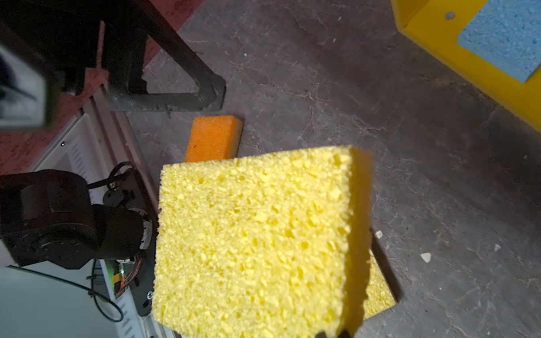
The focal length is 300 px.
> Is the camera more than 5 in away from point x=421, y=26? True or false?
true
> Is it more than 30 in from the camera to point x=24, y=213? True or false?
false
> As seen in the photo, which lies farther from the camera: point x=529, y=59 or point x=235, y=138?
point x=235, y=138
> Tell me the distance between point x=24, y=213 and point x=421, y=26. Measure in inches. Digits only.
16.9
